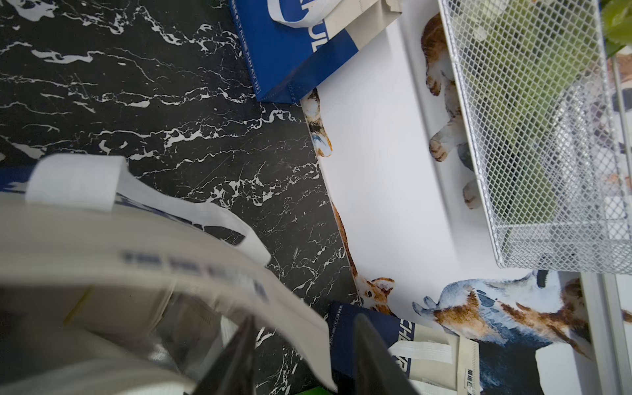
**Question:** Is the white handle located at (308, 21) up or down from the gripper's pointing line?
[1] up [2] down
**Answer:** [1]

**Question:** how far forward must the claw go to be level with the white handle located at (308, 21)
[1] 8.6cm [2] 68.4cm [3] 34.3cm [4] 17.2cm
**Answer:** [3]

